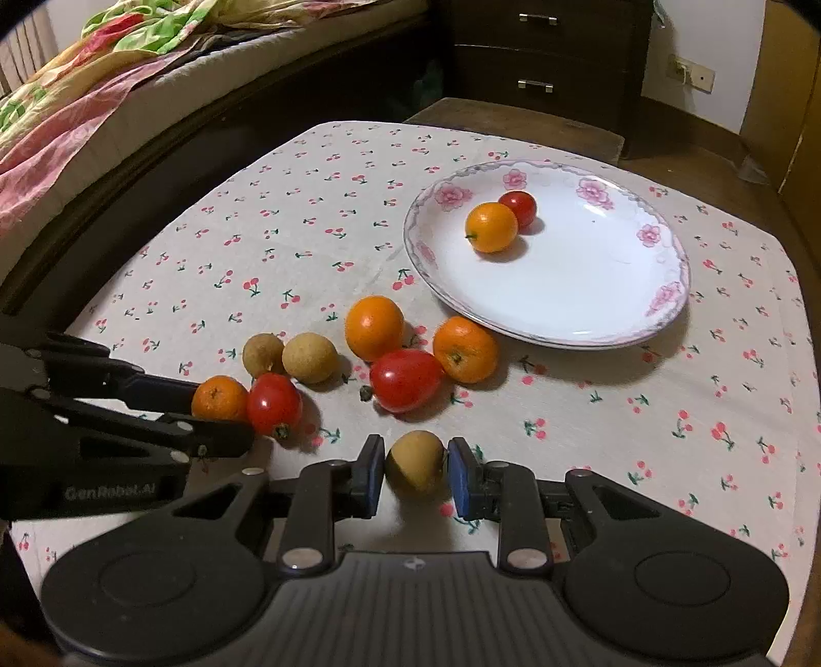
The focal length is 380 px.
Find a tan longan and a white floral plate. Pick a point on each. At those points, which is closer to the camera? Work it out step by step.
Tan longan: at (414, 460), depth ≈ 13.4 cm
White floral plate: at (590, 313), depth ≈ 21.0 cm
Depths: 13.4 < 21.0
Closer to the camera: tan longan
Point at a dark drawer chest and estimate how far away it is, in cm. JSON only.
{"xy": [539, 52], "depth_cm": 69.4}
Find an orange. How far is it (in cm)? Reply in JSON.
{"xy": [219, 398], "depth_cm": 17.7}
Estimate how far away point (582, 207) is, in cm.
26.1
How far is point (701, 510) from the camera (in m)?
0.143
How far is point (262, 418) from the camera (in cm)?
17.6
